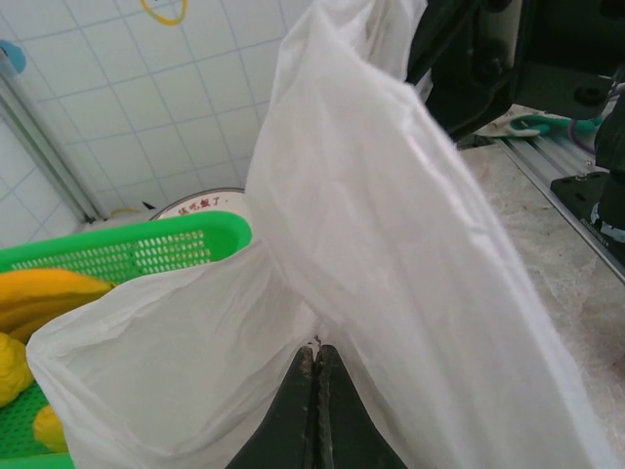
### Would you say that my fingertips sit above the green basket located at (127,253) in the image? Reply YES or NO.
NO.

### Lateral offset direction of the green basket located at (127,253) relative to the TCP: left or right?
Hmm, left.

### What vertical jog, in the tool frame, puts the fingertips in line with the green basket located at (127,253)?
Move the gripper 148 mm down.

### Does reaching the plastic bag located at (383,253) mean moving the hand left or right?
For the plastic bag located at (383,253), it's right.

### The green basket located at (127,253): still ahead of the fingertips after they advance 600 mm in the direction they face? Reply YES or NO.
NO

